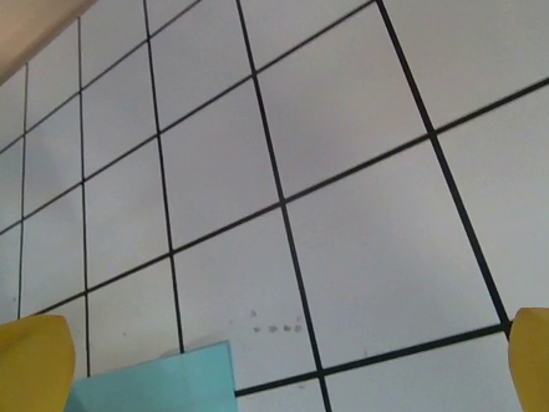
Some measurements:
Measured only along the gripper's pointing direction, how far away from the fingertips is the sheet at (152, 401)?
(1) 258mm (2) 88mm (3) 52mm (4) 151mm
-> 4
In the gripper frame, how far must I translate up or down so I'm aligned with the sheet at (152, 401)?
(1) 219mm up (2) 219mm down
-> 2
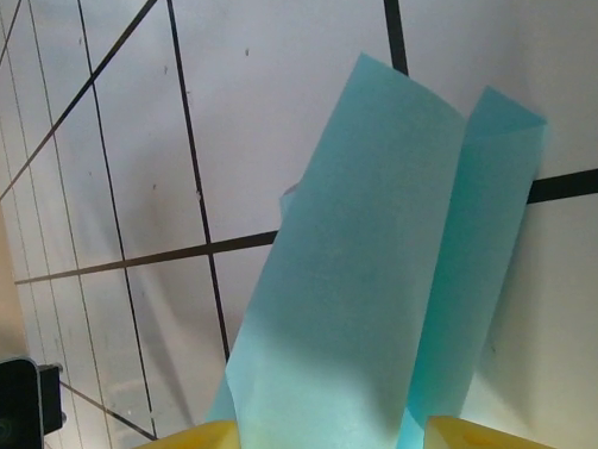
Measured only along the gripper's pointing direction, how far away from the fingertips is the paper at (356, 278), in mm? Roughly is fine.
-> 11mm
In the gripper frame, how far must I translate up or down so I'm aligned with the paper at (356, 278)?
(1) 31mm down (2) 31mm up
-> 2
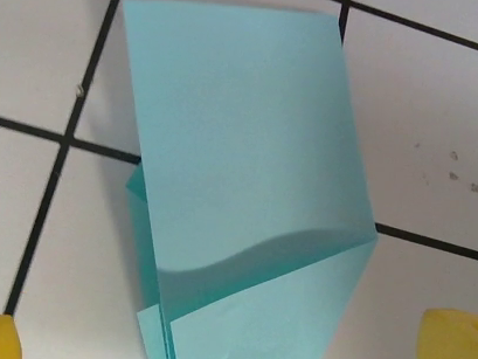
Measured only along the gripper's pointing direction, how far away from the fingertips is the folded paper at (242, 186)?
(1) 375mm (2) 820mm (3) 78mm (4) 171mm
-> 3
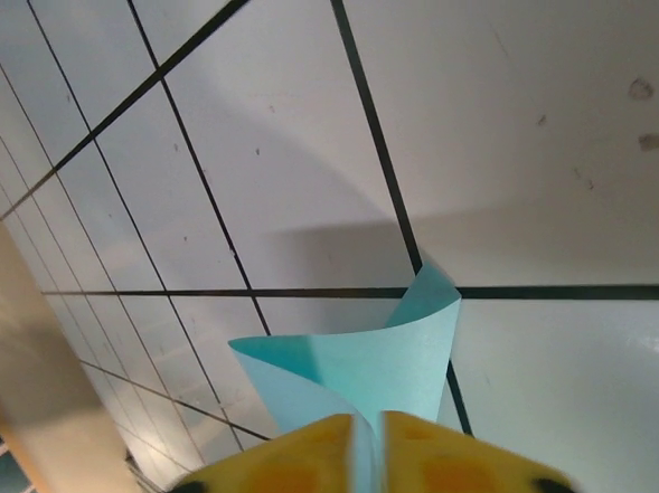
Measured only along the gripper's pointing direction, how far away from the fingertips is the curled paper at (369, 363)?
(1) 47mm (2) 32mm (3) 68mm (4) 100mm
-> 2
